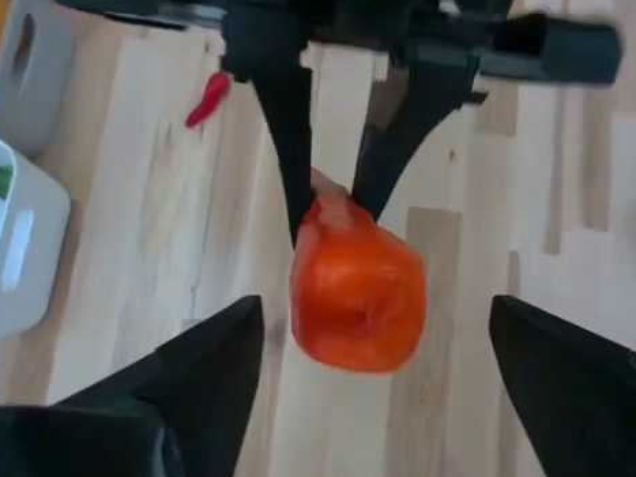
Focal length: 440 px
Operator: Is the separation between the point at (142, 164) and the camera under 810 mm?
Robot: yes
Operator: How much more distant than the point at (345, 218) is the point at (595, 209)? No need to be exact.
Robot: Estimated 233 mm.
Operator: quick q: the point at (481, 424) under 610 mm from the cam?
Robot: yes
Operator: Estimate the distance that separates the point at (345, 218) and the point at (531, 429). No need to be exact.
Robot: My estimate is 76 mm.
